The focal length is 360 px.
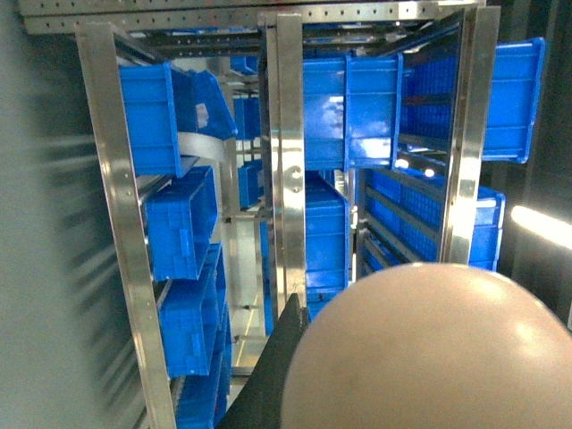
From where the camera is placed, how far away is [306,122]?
112.7 cm

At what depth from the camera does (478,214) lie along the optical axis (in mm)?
1289

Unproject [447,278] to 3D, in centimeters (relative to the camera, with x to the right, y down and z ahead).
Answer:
(3.3, 1.1, 7.9)

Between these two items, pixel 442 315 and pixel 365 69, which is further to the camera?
pixel 365 69

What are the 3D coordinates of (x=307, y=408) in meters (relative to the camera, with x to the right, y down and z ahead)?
(0.003, 0.036, 0.071)

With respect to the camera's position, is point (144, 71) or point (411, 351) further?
point (144, 71)

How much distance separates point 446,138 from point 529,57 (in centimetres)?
32.1

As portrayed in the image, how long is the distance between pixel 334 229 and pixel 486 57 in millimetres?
675

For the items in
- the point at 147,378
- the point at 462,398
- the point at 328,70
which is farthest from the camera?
the point at 147,378

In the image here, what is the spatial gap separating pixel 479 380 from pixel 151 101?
3.996 feet

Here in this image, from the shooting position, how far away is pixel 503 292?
0.07m

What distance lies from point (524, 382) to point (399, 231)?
178.6cm

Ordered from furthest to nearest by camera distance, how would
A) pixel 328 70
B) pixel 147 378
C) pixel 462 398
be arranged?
1. pixel 147 378
2. pixel 328 70
3. pixel 462 398

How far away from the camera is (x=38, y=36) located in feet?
4.04

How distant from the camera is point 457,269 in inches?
3.20

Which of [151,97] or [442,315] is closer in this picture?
[442,315]

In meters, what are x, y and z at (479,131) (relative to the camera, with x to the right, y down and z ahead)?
(0.558, -0.289, 1.090)

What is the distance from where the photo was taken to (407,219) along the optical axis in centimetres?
158.8

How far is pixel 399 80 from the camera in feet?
3.66

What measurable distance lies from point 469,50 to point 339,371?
1198mm

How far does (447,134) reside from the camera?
4.124 ft

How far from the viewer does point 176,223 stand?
131.8 centimetres

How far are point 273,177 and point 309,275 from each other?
41.4cm
